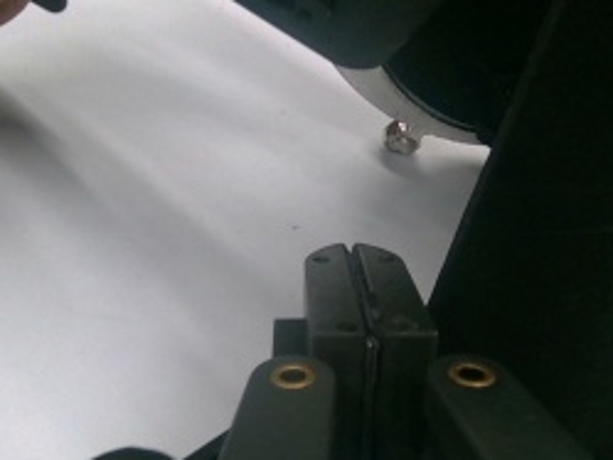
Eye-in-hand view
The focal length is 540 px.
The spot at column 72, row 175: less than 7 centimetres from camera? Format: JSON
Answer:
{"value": false}
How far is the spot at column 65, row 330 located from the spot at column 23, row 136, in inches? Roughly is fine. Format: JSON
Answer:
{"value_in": 3}
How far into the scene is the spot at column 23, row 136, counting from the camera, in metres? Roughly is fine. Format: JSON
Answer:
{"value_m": 0.18}
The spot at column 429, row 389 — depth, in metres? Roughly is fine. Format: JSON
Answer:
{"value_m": 0.07}
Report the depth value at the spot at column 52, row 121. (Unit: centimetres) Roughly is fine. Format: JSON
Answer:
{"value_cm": 19}
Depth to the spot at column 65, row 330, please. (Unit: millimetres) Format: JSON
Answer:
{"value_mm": 137}
